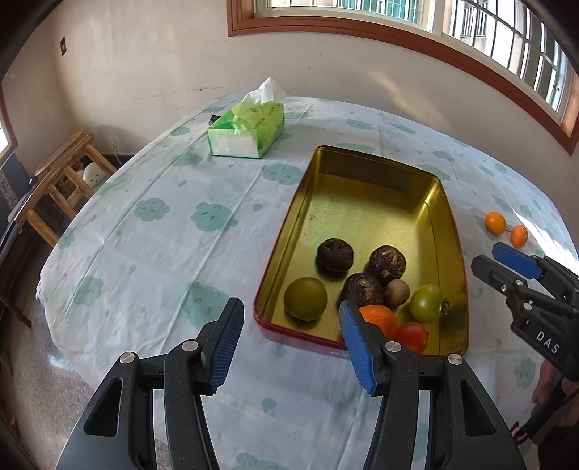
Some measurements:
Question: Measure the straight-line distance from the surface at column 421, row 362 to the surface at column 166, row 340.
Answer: Approximately 202 mm

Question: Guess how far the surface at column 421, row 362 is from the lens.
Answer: Approximately 67 mm

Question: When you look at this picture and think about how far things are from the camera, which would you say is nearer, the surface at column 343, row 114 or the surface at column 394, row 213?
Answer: The surface at column 394, row 213

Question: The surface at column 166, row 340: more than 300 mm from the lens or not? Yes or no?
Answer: No

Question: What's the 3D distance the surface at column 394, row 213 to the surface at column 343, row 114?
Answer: Approximately 334 mm

